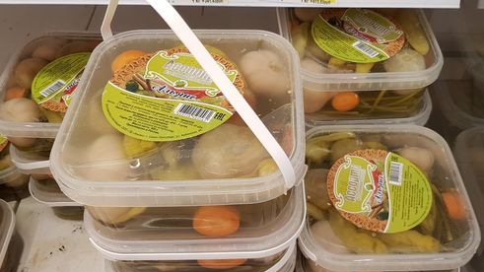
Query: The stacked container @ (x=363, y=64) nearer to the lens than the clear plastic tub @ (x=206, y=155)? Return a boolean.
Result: False
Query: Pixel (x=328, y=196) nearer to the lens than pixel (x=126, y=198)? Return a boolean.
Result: False
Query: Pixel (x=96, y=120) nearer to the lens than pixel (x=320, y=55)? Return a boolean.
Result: True
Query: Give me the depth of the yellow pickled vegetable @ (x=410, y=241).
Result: The yellow pickled vegetable @ (x=410, y=241) sits about 0.765 m away.
